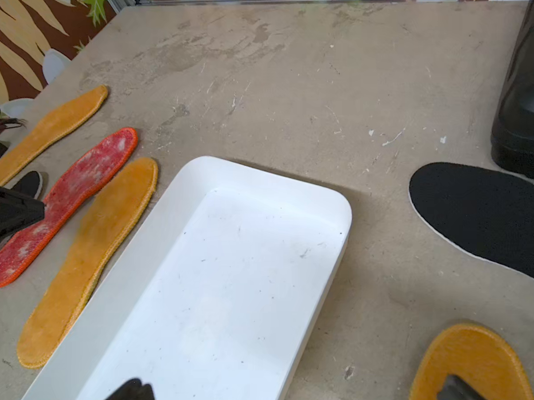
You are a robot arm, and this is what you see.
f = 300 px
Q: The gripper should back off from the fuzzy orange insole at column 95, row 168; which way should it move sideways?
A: right
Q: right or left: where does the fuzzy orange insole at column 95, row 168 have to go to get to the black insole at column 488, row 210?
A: right
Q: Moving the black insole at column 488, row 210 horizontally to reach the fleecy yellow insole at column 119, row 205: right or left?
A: left
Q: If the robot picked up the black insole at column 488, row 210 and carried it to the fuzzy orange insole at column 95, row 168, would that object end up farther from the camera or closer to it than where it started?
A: farther
